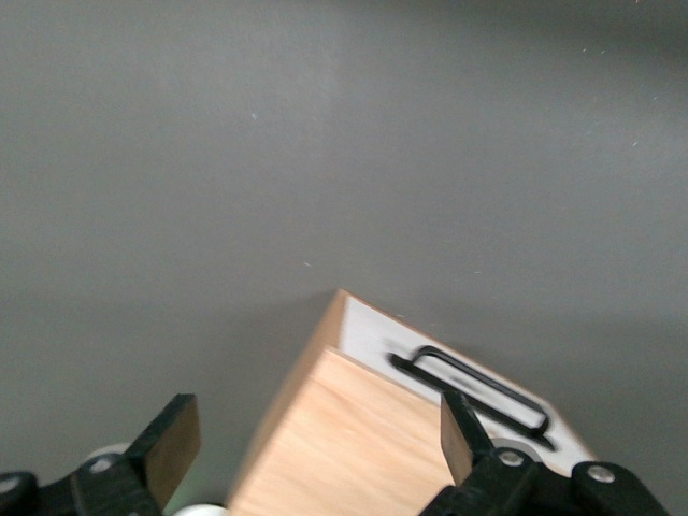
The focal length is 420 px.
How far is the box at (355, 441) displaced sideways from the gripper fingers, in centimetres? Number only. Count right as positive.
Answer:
+1.7
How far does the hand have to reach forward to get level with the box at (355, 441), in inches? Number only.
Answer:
8.4
